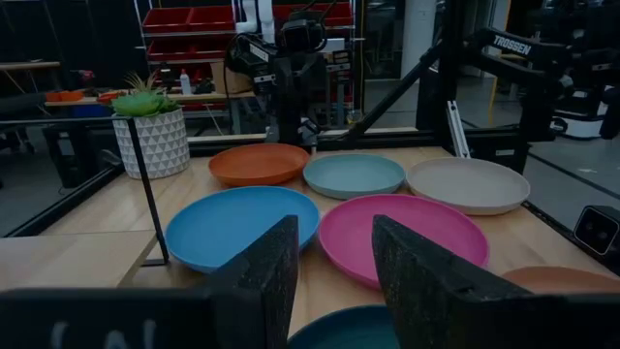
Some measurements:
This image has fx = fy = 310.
<question>Distance to the spot at pixel (470, 146) exceeds distance to the spot at pixel (434, 207) by how much? Tell me briefly.</question>
<answer>Roughly 351 millimetres.</answer>
<question>Now find how far the spot at pixel (470, 146) is from the spot at pixel (264, 261). Tell me briefly.</question>
<answer>Estimated: 838 millimetres.</answer>
<question>Need depth of the spot at pixel (554, 219) from the camera. Tell me briefly.</question>
<answer>445 millimetres or so.</answer>
<question>Estimate the extra distance from the camera to the spot at pixel (570, 139) compared with the spot at pixel (522, 251). Tell me briefly.</question>
<answer>Just about 2994 millimetres.</answer>
<question>Please report the distance between the lens and the spot at pixel (585, 226). Tell me briefly.</question>
<answer>It's 379 millimetres away.</answer>
<question>Estimate the distance between the camera and the spot at pixel (264, 261). Tell me briefly.</question>
<answer>It's roughly 71 millimetres from the lens.</answer>
